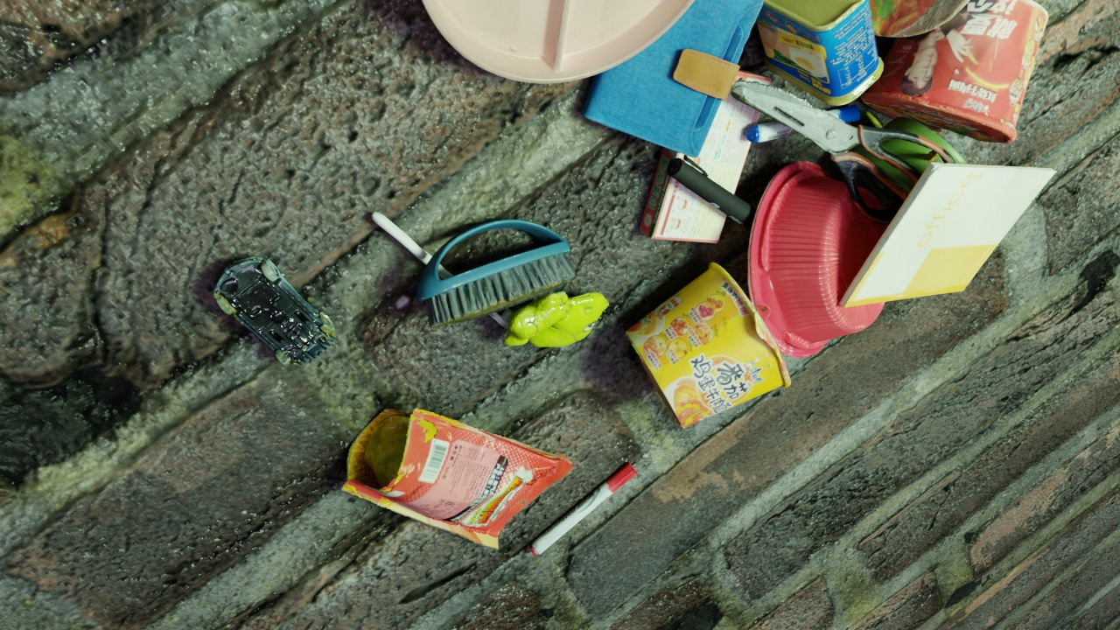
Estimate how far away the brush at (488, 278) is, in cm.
66.1
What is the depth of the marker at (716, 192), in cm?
71.4
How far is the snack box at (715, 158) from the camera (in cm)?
71.7
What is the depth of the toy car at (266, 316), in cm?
61.8
